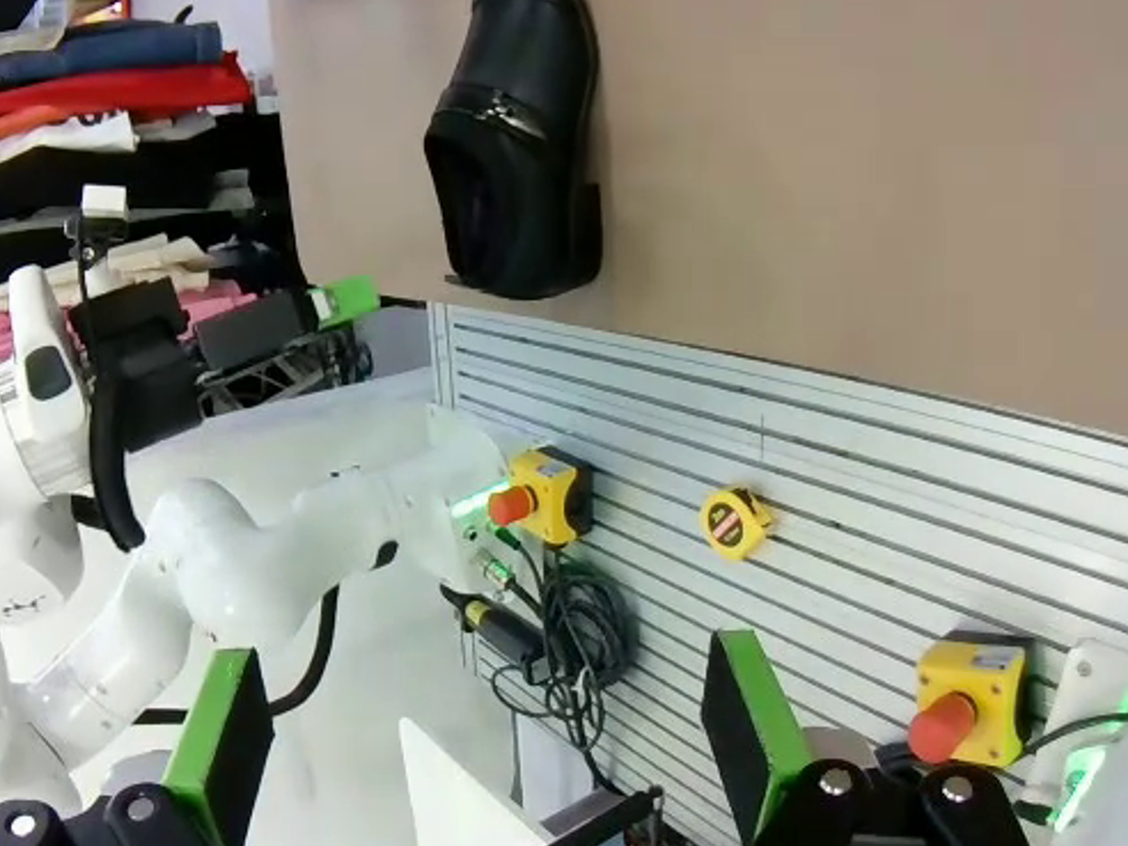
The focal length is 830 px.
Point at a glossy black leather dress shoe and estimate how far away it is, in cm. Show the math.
Pixel: (510, 122)
Edge pixels: (438, 108), (589, 104)
Apparent span = √((589 − 438)² + (108 − 104)²) = 151 px
True span ≈ 9.9 cm
Distance = focal length × true span / apparent span = 830 × 9.9 / 151 = 54.4 cm
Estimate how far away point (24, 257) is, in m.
1.611
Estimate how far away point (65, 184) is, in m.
1.582
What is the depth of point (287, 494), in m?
2.008
